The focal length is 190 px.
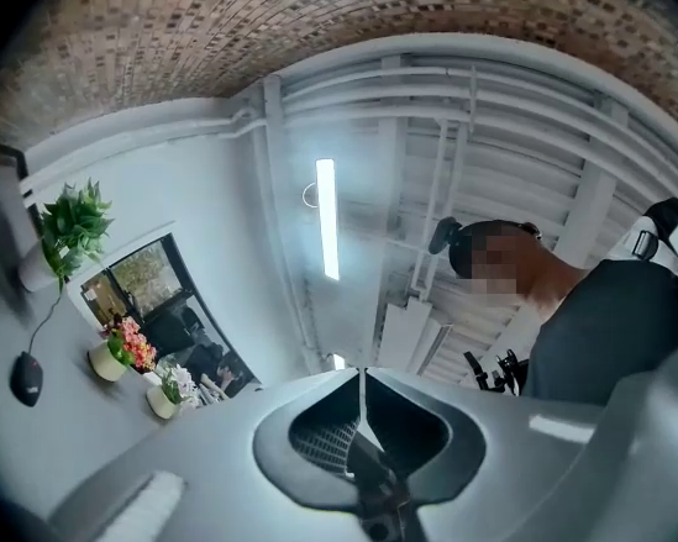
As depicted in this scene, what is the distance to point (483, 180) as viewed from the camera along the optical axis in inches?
49.84

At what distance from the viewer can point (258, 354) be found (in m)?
3.73

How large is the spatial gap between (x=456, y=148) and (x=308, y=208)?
197.7 cm

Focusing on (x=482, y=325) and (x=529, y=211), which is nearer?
(x=529, y=211)

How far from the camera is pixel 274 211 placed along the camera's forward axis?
2.40 metres

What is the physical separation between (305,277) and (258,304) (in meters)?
1.04

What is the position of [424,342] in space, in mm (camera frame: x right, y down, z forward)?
(1120, 953, 2203)

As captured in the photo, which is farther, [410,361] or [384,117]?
[410,361]

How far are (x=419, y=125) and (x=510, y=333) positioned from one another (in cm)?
251.7

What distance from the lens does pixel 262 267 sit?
123.64 inches

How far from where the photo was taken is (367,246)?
2313 millimetres

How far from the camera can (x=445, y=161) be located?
1.38 m

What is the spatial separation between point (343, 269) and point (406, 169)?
1.59 meters

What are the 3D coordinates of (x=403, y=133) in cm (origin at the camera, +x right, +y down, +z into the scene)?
(54.2, -124.9, 141.8)

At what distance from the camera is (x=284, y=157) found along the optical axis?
202.0 centimetres

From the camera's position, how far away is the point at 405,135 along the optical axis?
145.3cm

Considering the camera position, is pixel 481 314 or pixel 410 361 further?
pixel 410 361

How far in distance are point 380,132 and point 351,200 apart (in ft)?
2.84

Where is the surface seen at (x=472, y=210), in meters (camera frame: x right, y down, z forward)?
(1.218, -0.586, 1.439)

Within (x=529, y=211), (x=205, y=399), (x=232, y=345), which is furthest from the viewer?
(x=232, y=345)

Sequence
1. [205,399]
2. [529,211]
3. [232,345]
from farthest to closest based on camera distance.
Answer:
[232,345] > [205,399] > [529,211]

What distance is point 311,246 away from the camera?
290.7cm

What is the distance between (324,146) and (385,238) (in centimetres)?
135.5
